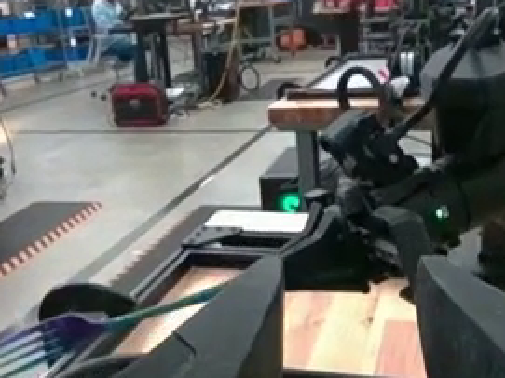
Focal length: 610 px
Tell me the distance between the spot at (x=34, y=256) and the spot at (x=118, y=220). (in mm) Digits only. 499
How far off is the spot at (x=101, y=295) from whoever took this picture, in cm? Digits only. 61.1
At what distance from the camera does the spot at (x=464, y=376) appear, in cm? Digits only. 8.1
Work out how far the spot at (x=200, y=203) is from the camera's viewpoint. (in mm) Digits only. 3435
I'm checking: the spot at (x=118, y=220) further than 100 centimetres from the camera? Yep.
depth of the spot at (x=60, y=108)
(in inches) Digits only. 240.7
